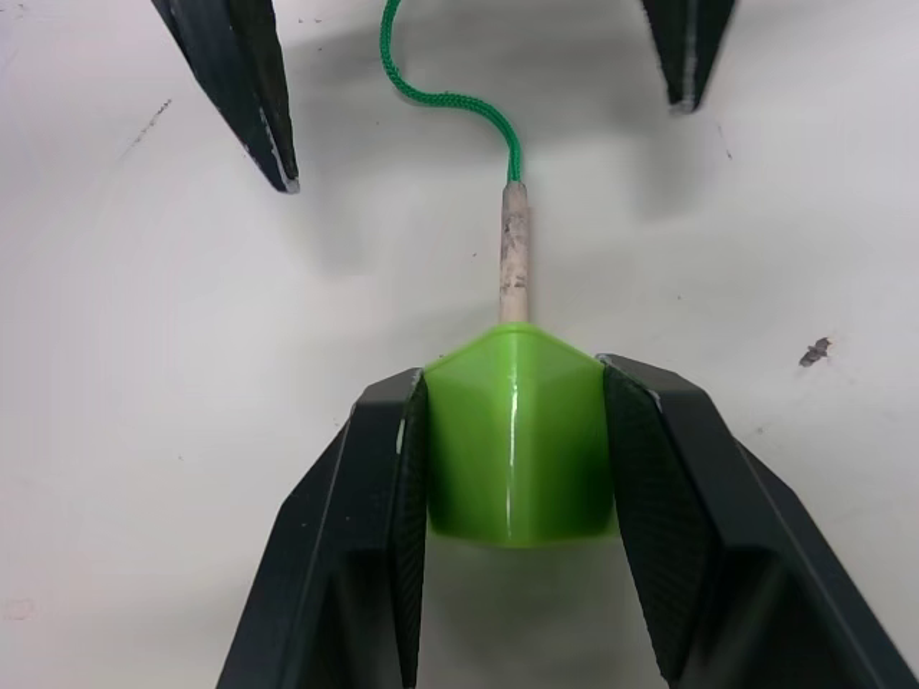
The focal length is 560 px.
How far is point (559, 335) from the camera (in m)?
0.103
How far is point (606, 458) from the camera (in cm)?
8.9
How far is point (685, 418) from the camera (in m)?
0.069
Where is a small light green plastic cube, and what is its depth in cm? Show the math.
Location: (514, 432)
Edge pixels: (515, 322), (522, 547)
Span in the image = √((522 − 515)² + (547 − 322)²) = 225 px
Physical span ≈ 3.3 cm
Depth = focal length × physical span ÷ span in the image = 560 × 3.3 ÷ 225 = 8.2 cm
